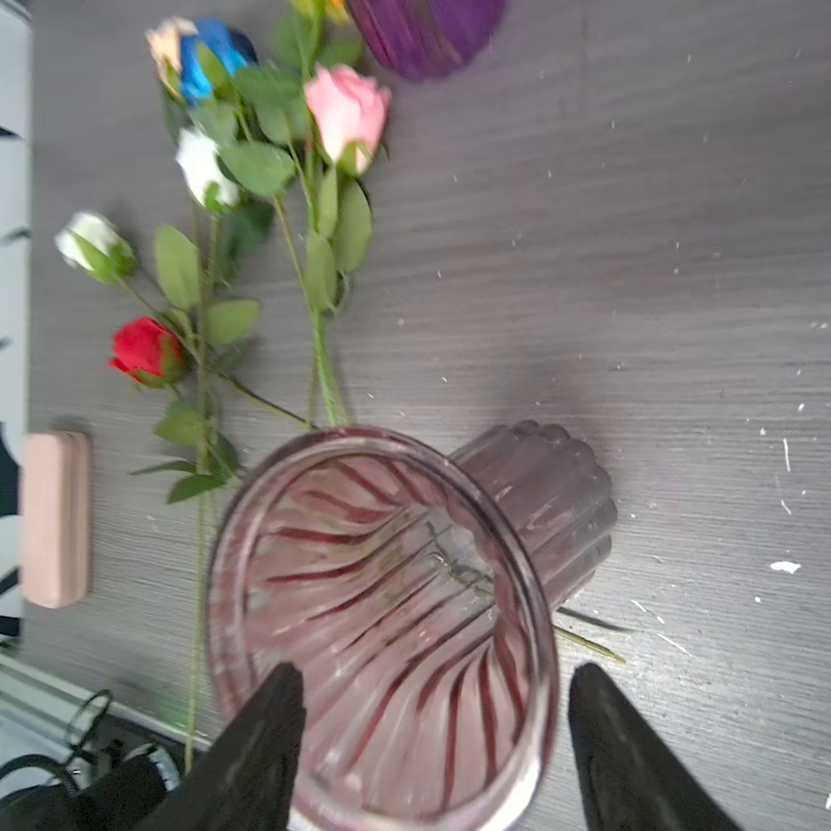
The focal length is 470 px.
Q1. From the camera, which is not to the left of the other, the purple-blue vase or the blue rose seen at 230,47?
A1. the purple-blue vase

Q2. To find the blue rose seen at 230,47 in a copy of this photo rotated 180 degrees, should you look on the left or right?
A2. right

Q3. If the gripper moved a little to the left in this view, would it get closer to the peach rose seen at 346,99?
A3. yes

